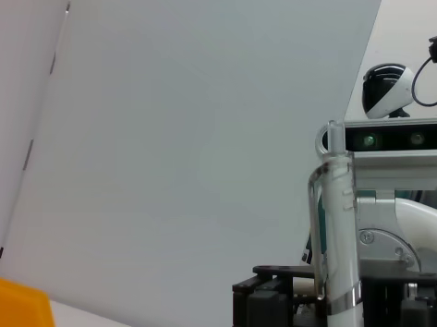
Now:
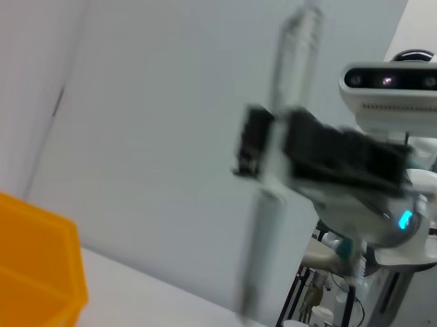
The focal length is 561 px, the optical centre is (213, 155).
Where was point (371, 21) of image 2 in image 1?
[338, 52]
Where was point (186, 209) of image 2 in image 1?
[167, 254]
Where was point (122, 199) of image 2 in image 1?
[101, 250]
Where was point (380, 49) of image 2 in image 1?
[349, 78]
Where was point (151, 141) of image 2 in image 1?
[127, 188]
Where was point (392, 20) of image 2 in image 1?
[358, 49]
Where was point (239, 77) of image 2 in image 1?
[211, 116]
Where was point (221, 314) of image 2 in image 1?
out of view
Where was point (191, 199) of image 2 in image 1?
[172, 244]
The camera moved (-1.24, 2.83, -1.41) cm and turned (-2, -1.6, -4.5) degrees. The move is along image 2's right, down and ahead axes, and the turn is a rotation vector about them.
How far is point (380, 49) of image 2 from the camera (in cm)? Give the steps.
Match in image 1: (349, 78)
Lens distortion: small
With the camera's turn undone = (349, 78) rotated by (2, 1.6, 4.5) degrees = (373, 69)
Parallax in y = 69 - 49 = 20 px
Pixels from centre = 69 - 155 = -86 px
Depth = (focal length · move down - pixels from centre · move ahead) / parallax = (561 · 2.83 - (-86) · (-1.41)) / 20 = (1587.63 - 121.26) / 20 = 1466.37 / 20 = 73.3 cm
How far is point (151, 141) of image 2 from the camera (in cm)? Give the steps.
Match in image 1: (127, 188)
Lens distortion: small
With the camera's turn undone = (127, 188) rotated by (2, 1.6, 4.5) degrees = (142, 162)
Parallax in y = 162 - 141 = 21 px
Pixels from centre = 162 - 155 = 7 px
Depth = (focal length · move down - pixels from centre · move ahead) / parallax = (561 · 2.83 - 7 · (-1.41)) / 21 = (1587.63 - (-9.87)) / 21 = 1597.5 / 21 = 76.1 cm
